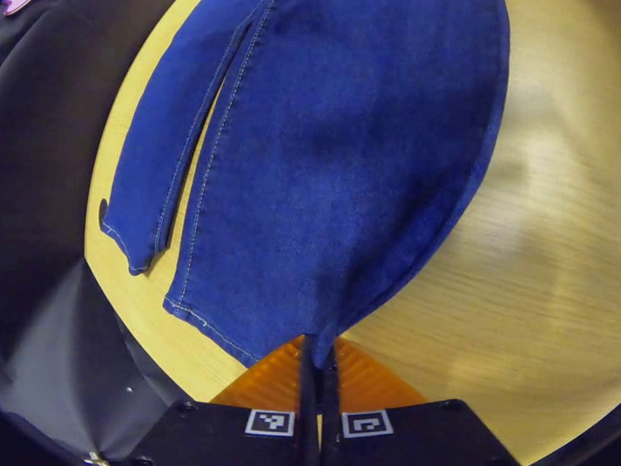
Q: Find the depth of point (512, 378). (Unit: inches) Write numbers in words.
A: four inches
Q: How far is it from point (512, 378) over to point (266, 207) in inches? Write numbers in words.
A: seven inches
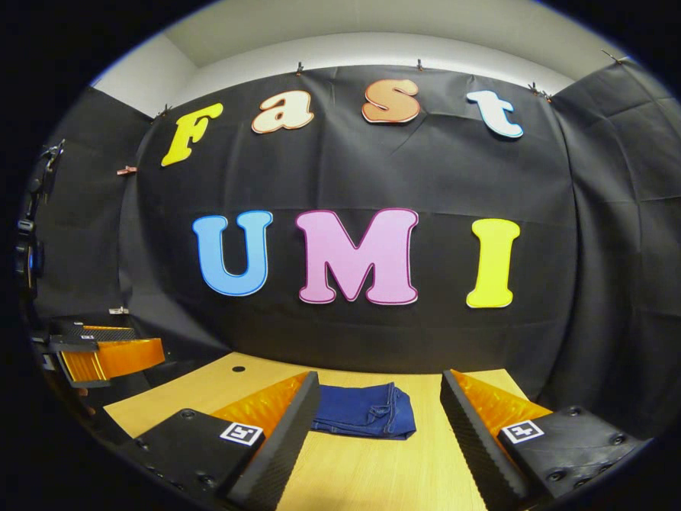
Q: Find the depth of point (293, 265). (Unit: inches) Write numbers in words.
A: twenty-six inches
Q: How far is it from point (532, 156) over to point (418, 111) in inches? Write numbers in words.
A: fourteen inches
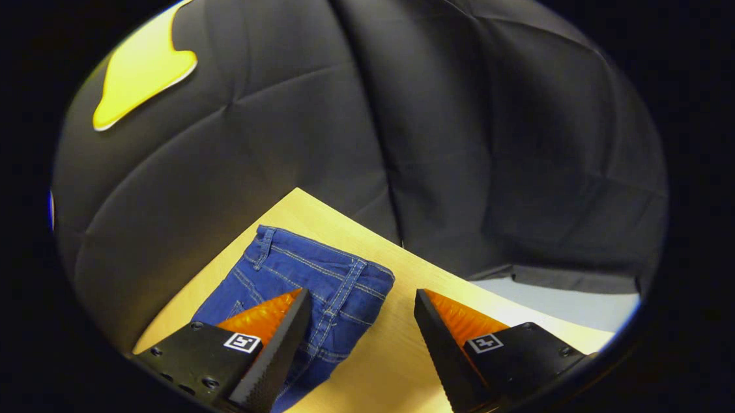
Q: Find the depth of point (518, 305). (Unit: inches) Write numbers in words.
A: six inches
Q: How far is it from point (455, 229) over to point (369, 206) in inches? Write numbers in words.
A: nine inches
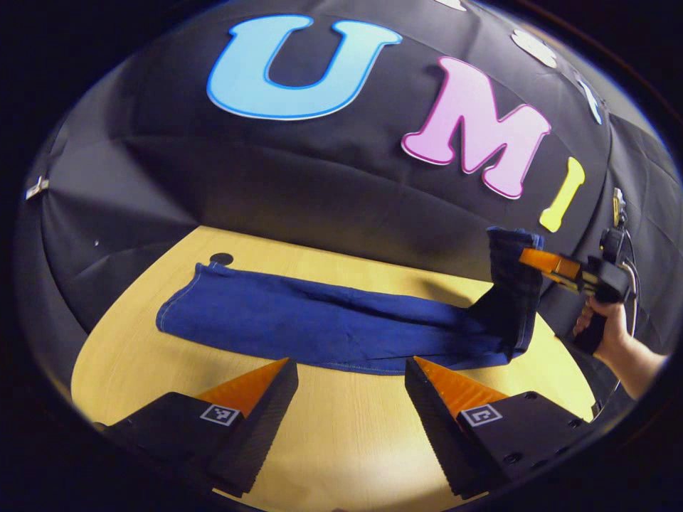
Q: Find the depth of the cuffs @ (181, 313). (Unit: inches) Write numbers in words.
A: twelve inches
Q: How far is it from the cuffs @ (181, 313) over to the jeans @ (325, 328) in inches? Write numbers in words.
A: ten inches
